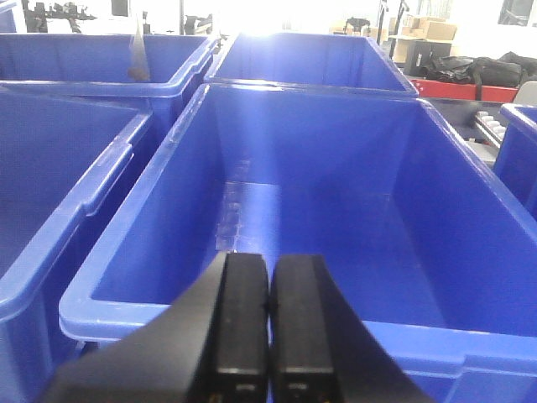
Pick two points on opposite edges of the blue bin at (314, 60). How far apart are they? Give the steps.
Real span ~ 33.6 cm
Opposite edges: (219, 54), (396, 67)
Span in the image = sqrt((396 - 219)**2 + (67 - 54)**2) = 177 px
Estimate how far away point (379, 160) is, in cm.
67.4
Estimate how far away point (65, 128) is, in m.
0.546
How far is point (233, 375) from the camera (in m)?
0.076
